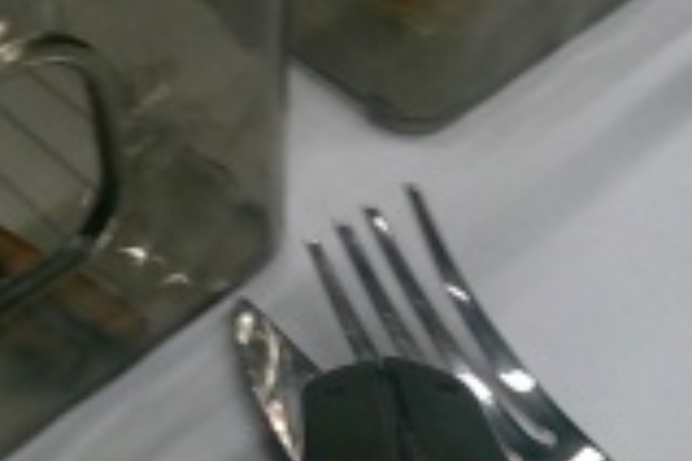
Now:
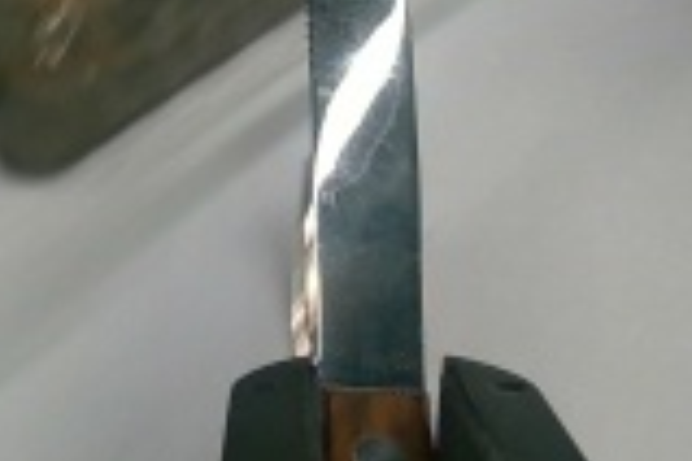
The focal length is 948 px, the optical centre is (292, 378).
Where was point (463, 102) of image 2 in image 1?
out of view
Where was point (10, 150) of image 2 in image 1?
[388, 95]
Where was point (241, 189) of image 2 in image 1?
[664, 161]
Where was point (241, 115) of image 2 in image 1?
[651, 67]
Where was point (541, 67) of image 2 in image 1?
out of view
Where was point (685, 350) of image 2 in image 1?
out of view
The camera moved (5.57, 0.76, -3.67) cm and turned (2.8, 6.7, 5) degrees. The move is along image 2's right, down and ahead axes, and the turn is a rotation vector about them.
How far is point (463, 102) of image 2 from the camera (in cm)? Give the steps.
In image 1: out of view, so can't triangulate
Depth by eye ≈ 23.9 cm
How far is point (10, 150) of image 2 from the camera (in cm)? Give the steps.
In image 1: (388, 95)
Lens distortion: small
Without the rotation = (388, 95) rotated by (-2.8, -6.7, -5) degrees = (254, 143)
Parallax in x = 254 − 10 = 244 px
Pixels from centre = 254 − 292 = -38 px
Depth = (focal length × move right − pixels from centre × move ahead) / parallax = (948 × 5.57 − (-38) × (-3.67)) / 244 = (5280.36 − 139.46) / 244 = 5140.9 / 244 = 21.1 cm
